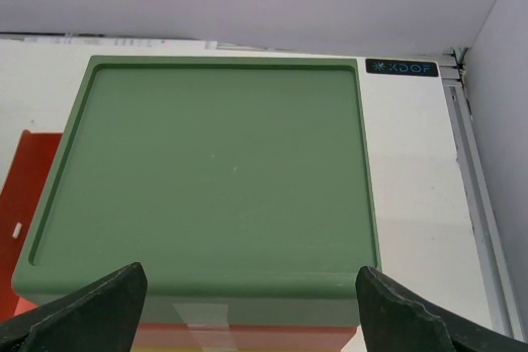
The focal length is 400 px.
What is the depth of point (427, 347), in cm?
8.7
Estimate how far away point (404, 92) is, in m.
0.585
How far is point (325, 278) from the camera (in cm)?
20.8
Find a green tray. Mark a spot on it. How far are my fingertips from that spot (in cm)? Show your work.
Where the fingertips would meet: at (249, 275), depth ≈ 14.9 cm
Green tray: at (215, 172), depth ≈ 24.4 cm
Ahead = object depth - fingertip depth = 24.4 - 14.9 = 9.5 cm
Right of the fingertips ≈ -2.5 cm
Down from the fingertips ≈ -5.3 cm
Distance = √(ahead² + right² + down²) = √(9.5² + (-2.5)² + (-5.3)²) = 11.2 cm
